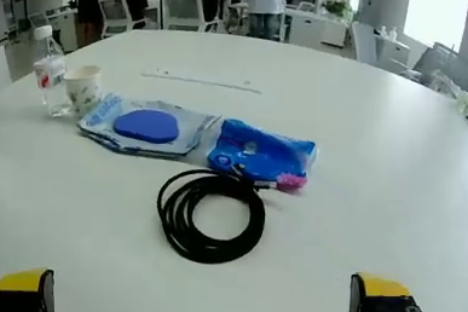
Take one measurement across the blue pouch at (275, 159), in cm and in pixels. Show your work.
Real size ~ 12.8 cm
Opposite edges: (216, 141), (309, 169)
Size in the image = sqrt((309 - 216)**2 + (169 - 141)**2) = 97 px
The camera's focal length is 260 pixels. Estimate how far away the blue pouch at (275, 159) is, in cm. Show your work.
Depth = focal length * real size / size in the image = 260 * 12.8 / 97 = 34.3 cm
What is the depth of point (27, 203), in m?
0.269
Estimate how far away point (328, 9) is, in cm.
258.3
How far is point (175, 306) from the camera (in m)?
0.189
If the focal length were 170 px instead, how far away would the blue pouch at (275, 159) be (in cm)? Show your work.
Depth = focal length * real size / size in the image = 170 * 12.8 / 97 = 22.4 cm
